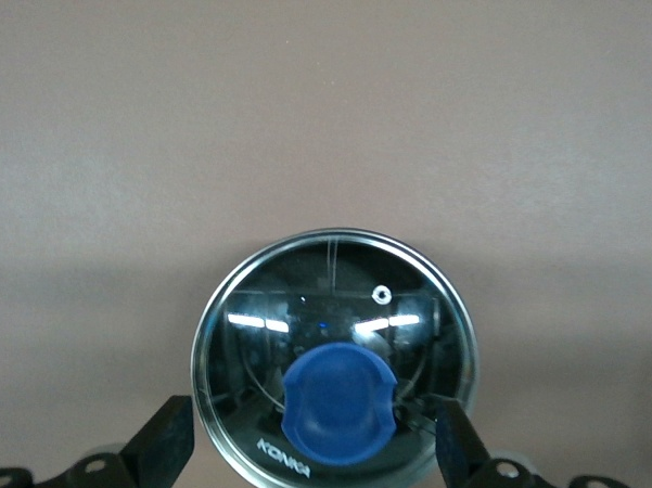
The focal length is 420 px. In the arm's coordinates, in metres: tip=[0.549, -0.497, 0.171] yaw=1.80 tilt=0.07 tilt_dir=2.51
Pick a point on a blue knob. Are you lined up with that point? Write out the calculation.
Blue knob: at (340, 385)
Going straight down, the gripper lands at: (316, 389)
Offset right in the image: about 0.012 m
Offset up in the image: about 0.001 m
Image right, in the arm's axes = (cos(yaw), sin(yaw)) = (cos(1.80), sin(1.80)) = (-0.227, 0.974)
Image up, in the arm's axes = (-sin(yaw), cos(yaw)) = (-0.974, -0.227)
Move = offset right * image right + offset up * image up = 0.012 * (-0.227, 0.974) + 0.001 * (-0.974, -0.227) = (-0.004, 0.011) m
Goal = tip + move = (0.549, -0.497) + (-0.004, 0.011) = (0.545, -0.486) m
Distance to move = sqrt((-0.004)^2 + 0.011^2) = 0.012 m
Lined up (within 0.02 m)? 0.012 < 0.02, so yes
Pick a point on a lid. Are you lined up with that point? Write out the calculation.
Lid: at (340, 407)
Going straight down, the gripper lands at: (316, 389)
Offset right in the image: about 0.011 m
Offset up in the image: about -0.009 m
Image right, in the arm's axes = (cos(yaw), sin(yaw)) = (cos(1.80), sin(1.80)) = (-0.227, 0.974)
Image up, in the arm's axes = (-sin(yaw), cos(yaw)) = (-0.974, -0.227)
Move = offset right * image right + offset up * image up = 0.011 * (-0.227, 0.974) + (-0.009) * (-0.974, -0.227) = (0.006, 0.013) m
Goal = tip + move = (0.549, -0.497) + (0.006, 0.013) = (0.555, -0.484) m
Distance to move = sqrt(0.006^2 + 0.013^2) = 0.014 m
Lined up (within 0.02 m)? 0.014 < 0.02, so yes
